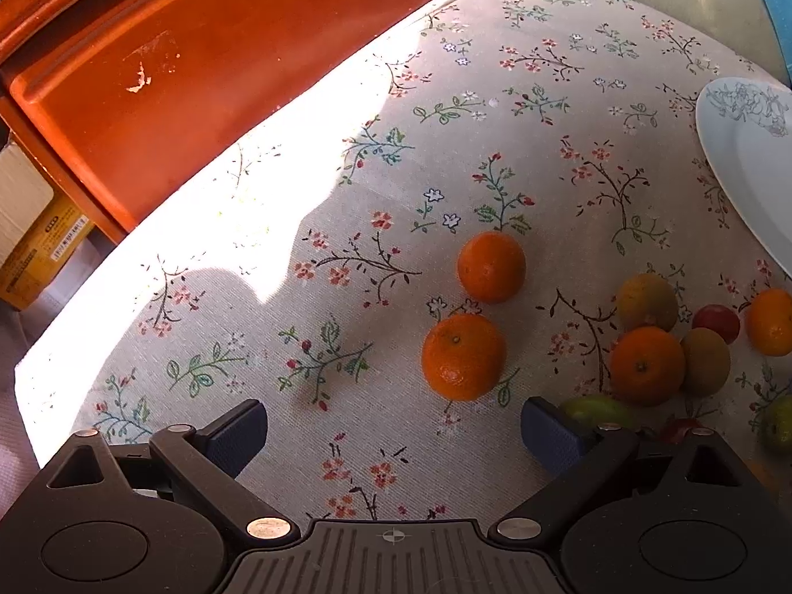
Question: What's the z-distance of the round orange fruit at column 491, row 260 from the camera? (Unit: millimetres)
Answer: 168

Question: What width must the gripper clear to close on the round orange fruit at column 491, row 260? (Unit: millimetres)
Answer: 29

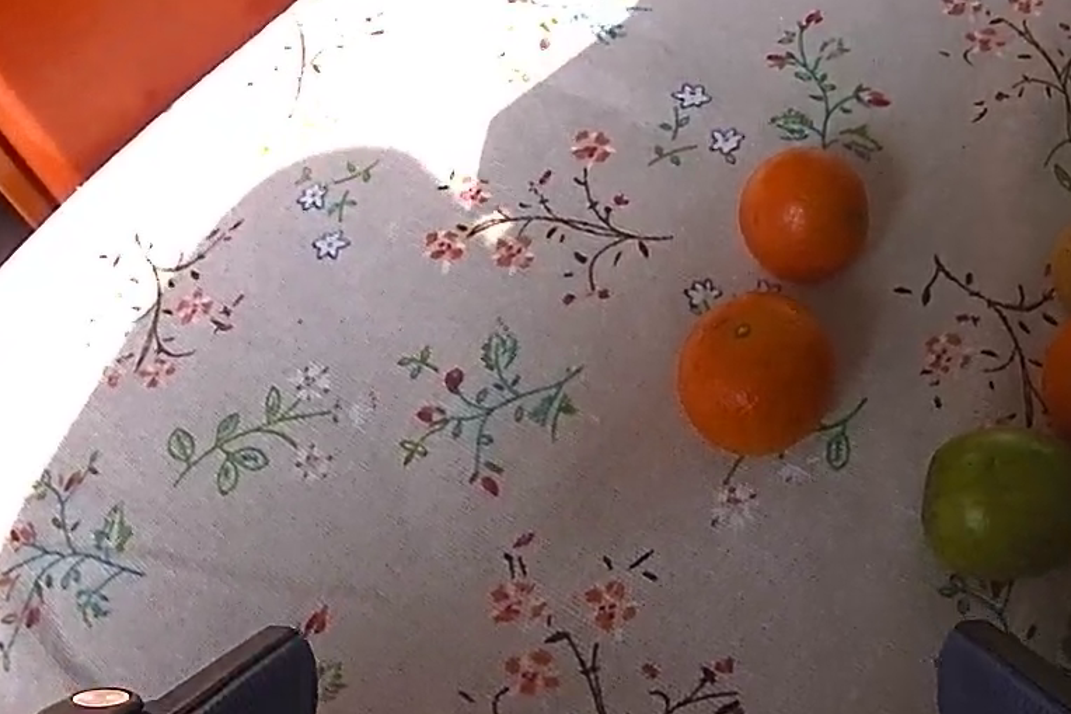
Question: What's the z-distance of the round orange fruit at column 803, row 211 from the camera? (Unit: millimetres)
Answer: 221

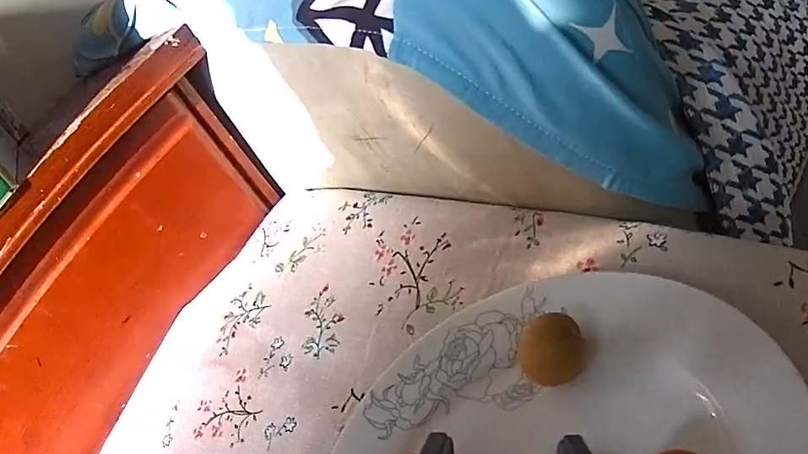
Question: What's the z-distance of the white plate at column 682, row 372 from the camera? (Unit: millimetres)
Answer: 231

